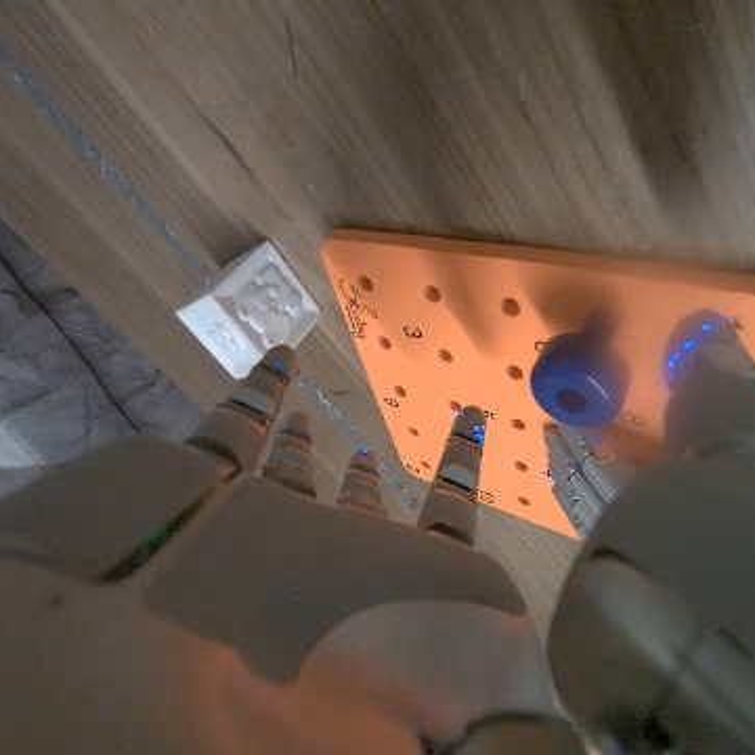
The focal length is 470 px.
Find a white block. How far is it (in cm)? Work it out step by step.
Position in the image: (254, 313)
Opposite edges: (209, 350), (294, 277)
Span in the image = √((294 − 209)² + (350 − 277)²) = 112 px
Actual span ≈ 6.4 cm
Distance from the camera = focal length × actual span / span in the image = 470 × 6.4 / 112 = 26.9 cm
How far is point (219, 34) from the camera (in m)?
0.19
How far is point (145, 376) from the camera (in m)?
0.54
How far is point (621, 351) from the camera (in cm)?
19.0
